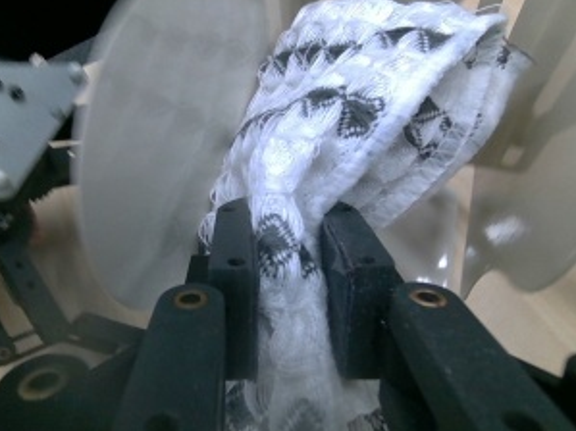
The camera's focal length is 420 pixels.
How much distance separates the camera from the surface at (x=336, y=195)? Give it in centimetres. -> ~9.4 cm
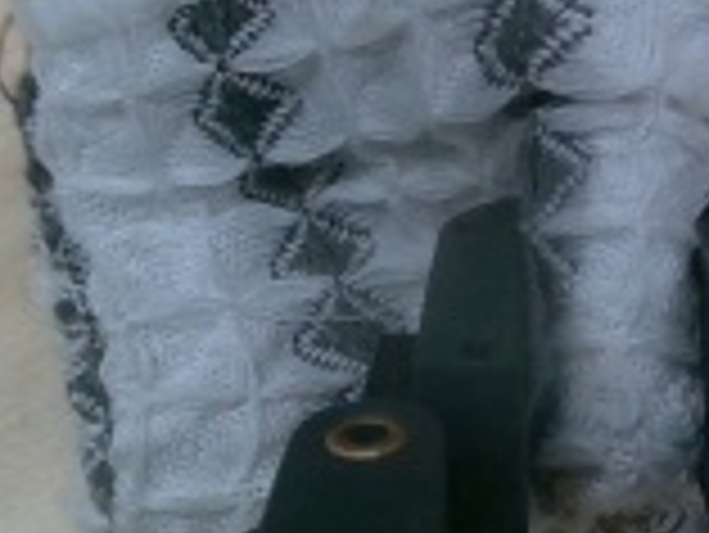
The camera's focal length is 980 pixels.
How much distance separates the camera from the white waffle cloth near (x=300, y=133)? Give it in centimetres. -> ~10.7 cm
